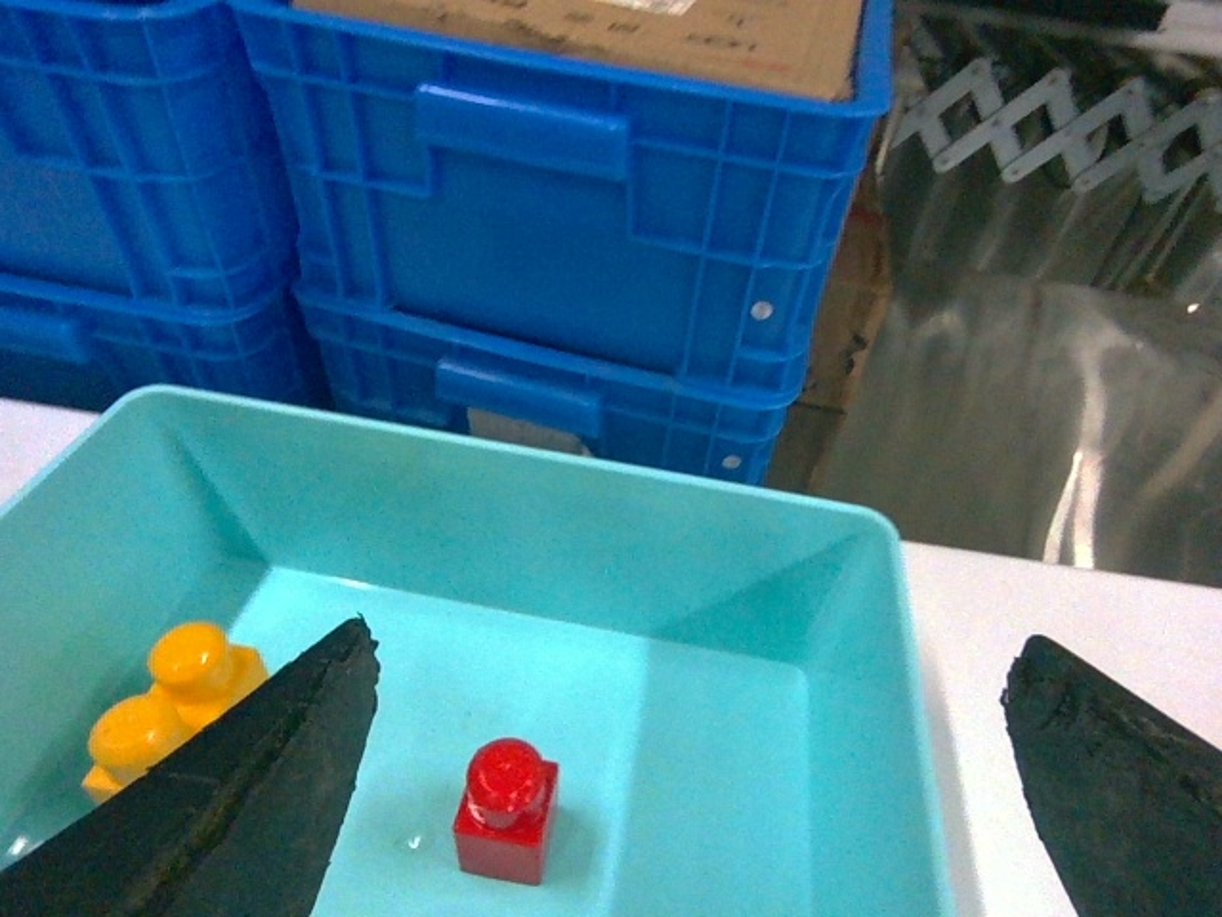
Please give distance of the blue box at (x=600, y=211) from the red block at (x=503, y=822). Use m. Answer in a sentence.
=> The straight-line distance between the blue box at (x=600, y=211) and the red block at (x=503, y=822) is 0.280 meters.
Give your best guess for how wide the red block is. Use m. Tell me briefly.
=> The estimated width of the red block is 0.031 meters.
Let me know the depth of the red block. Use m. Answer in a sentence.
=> The range from the camera to the red block is 0.251 meters.
